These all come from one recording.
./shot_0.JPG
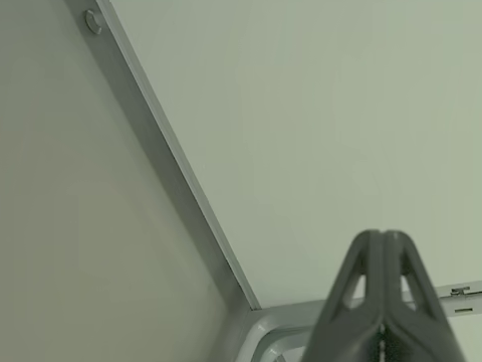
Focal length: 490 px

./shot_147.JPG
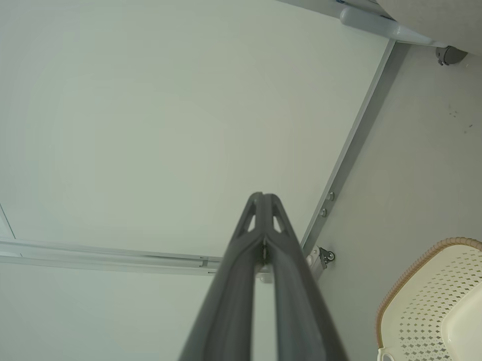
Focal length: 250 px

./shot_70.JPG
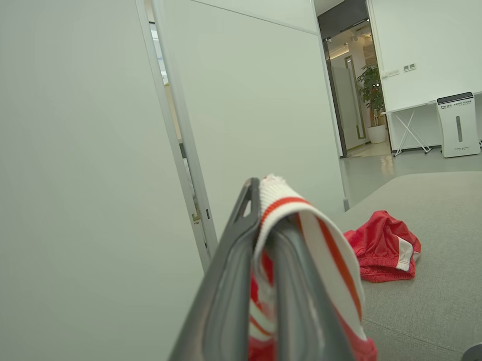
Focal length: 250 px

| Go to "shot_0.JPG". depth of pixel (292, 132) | 79 cm |
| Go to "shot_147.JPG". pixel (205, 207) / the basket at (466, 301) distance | 76 cm |
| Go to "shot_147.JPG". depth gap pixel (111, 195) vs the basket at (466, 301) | 48 cm |
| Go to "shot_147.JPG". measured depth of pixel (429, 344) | 44 cm |
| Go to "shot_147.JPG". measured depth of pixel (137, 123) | 75 cm |
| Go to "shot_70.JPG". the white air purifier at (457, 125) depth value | 260 cm |
